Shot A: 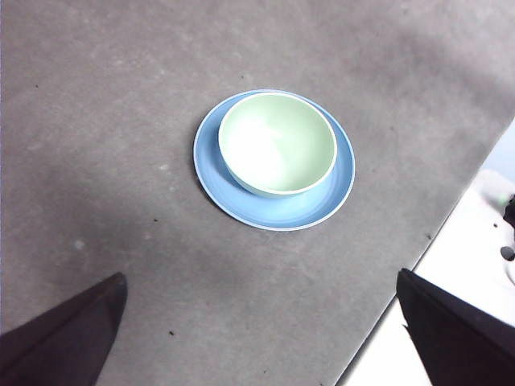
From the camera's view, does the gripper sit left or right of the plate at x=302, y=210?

Left

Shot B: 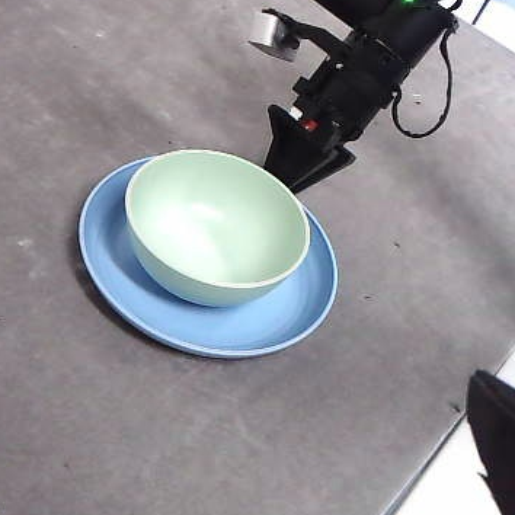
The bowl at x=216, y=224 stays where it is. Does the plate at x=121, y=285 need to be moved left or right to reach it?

Right

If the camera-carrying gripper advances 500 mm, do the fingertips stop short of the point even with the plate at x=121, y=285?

No

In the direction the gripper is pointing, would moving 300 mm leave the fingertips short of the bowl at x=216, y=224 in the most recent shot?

Yes

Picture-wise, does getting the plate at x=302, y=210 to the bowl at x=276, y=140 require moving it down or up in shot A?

Up

